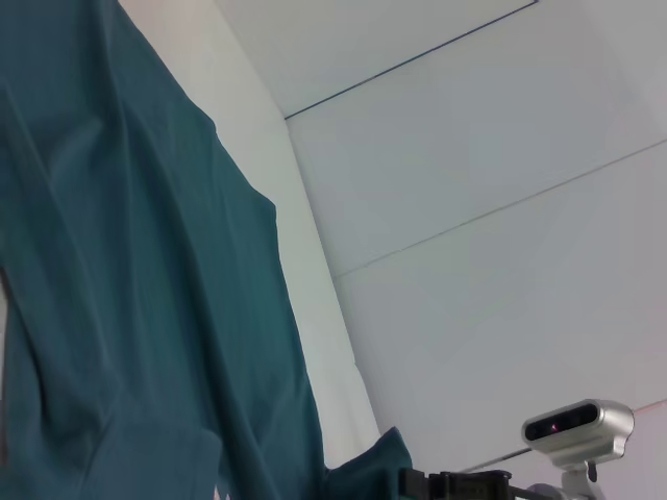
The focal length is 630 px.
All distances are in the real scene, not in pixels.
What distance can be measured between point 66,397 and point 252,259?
0.409 meters

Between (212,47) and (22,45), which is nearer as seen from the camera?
(22,45)

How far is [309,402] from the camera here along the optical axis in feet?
2.044

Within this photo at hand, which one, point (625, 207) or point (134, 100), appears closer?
point (134, 100)

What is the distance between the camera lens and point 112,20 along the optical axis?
53.4 centimetres

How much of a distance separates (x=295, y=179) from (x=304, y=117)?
215 millimetres

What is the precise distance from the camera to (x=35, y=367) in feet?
0.860

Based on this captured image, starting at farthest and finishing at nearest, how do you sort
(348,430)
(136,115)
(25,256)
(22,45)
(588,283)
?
(588,283) > (348,430) > (136,115) > (22,45) > (25,256)

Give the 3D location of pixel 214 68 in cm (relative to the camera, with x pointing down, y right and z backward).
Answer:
(-25.3, -15.3, -86.5)

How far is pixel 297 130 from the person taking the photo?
1.310m

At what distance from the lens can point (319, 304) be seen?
92.5 centimetres

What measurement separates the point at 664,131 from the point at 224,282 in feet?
2.785

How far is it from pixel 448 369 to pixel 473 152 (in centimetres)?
40.2

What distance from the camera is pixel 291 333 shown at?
679 millimetres

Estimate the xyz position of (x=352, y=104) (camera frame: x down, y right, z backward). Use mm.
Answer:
(-304, 53, -1289)

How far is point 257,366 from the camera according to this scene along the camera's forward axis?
0.541 m

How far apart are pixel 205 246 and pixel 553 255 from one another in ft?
2.215

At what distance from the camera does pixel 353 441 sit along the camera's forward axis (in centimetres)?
78.8

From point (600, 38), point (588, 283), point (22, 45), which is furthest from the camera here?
point (600, 38)

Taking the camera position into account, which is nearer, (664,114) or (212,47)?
(212,47)

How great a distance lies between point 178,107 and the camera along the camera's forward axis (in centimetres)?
61.6

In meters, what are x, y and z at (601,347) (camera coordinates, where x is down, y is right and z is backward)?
(0.137, 0.405, -0.944)

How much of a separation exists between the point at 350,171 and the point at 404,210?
0.147 meters
